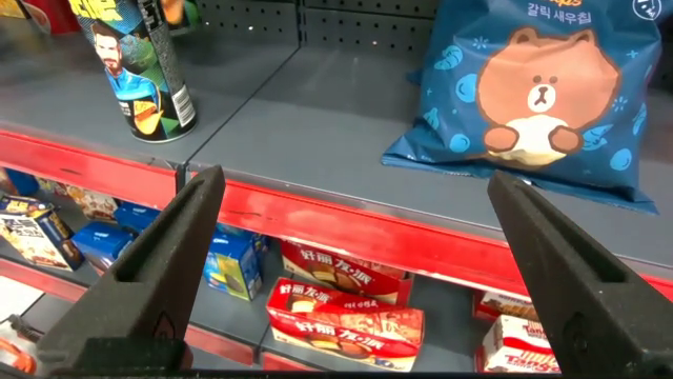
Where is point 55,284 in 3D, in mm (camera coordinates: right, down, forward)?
(-582, 201, 714)

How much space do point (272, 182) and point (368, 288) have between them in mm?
353

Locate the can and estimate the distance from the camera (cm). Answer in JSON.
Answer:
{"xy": [142, 73], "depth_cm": 29.3}

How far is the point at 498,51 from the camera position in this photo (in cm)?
24.0

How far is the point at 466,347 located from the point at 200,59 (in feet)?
1.944

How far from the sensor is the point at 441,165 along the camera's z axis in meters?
0.295

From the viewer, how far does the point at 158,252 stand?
8.2 cm

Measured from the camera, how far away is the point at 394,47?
0.463 meters

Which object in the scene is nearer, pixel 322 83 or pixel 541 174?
pixel 541 174

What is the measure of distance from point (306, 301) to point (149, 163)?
306mm

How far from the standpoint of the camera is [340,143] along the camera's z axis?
326mm

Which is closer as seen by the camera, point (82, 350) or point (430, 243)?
point (82, 350)

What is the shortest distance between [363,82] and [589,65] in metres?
0.234

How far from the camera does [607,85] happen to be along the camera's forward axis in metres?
0.224

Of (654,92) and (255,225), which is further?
(654,92)

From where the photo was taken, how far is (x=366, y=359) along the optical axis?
53.5 centimetres

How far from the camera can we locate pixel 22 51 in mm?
454

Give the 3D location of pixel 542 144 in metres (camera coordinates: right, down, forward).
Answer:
(0.149, -0.031, 0.247)
